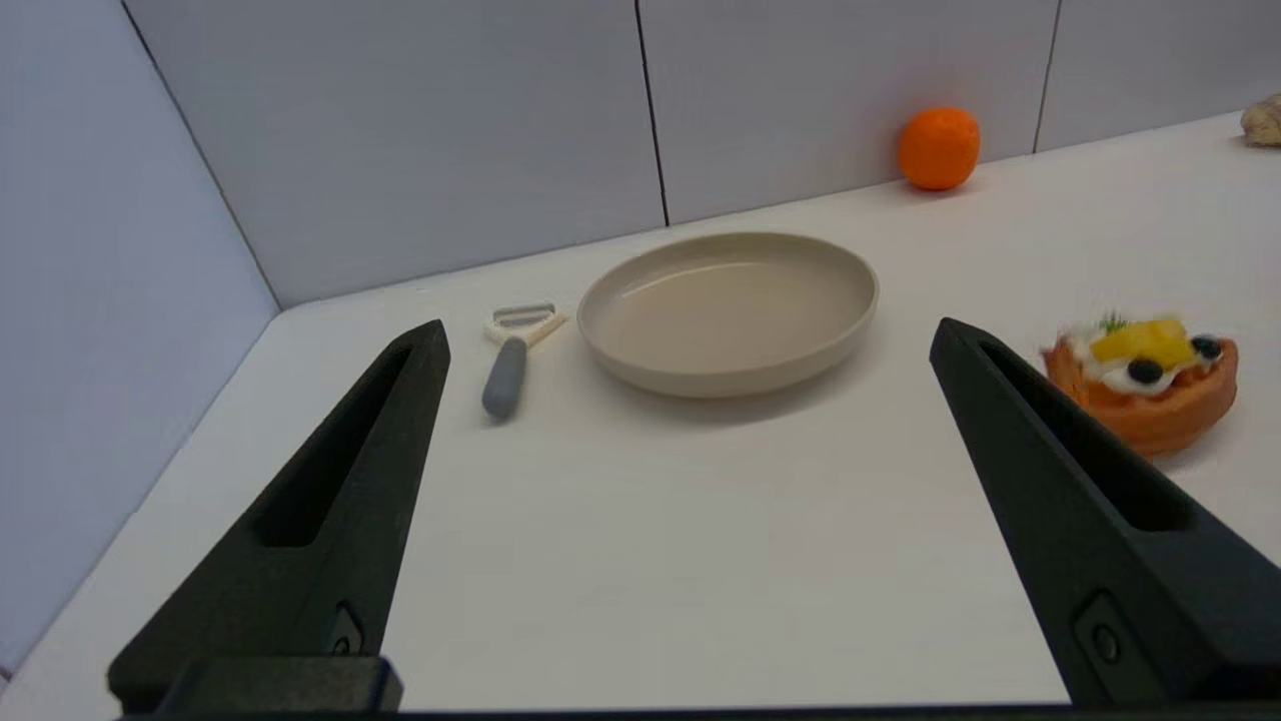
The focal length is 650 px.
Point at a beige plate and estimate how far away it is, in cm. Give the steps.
Pixel: (732, 311)
Edge pixels: (582, 331), (877, 297)
Apparent size = sqrt((877 - 582)^2 + (331 - 297)^2) = 297 px
True size ≈ 20.5 cm
Depth = focal length * true size / apparent size = 650 * 20.5 / 297 = 44.9 cm
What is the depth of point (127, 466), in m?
0.413
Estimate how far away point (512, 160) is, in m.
0.611
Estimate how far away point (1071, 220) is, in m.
0.538
